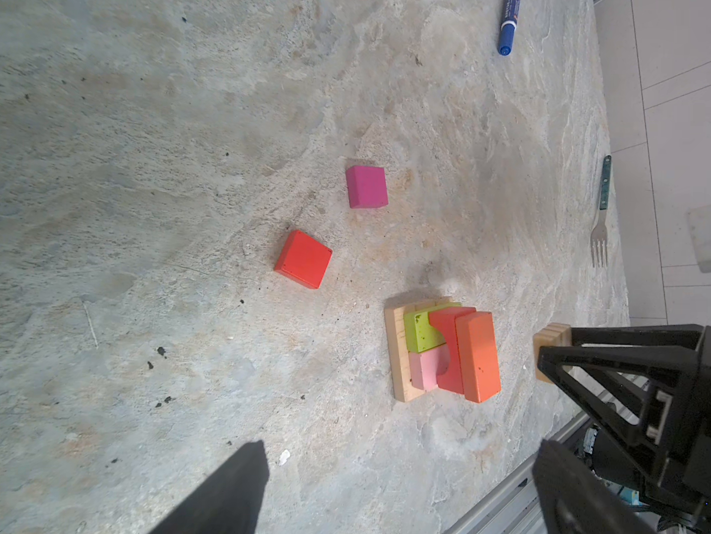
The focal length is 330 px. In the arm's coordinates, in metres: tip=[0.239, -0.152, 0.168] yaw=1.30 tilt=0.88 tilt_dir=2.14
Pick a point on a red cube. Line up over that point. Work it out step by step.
Red cube: pixel (303, 260)
Spot straight below the gripper: (239, 380)
Offset right in the picture ~ 0.032 m
Offset up in the picture ~ 0.074 m
Picture right, in the arm's axes = (cos(yaw), sin(yaw)) = (cos(1.30), sin(1.30)) = (0.267, 0.964)
Picture up, in the arm's axes = (-sin(yaw), cos(yaw)) = (-0.964, 0.267)
Move = offset right * picture right + offset up * picture up = 0.032 * (0.267, 0.964) + 0.074 * (-0.964, 0.267) = (-0.063, 0.051) m
New position = tip + move = (0.239, -0.152) + (-0.063, 0.051) = (0.176, -0.101) m
Length of the move = sqrt((-0.063)**2 + 0.051**2) = 0.081 m
Lined up already (within 0.02 m)? 0.081 >= 0.02, so no
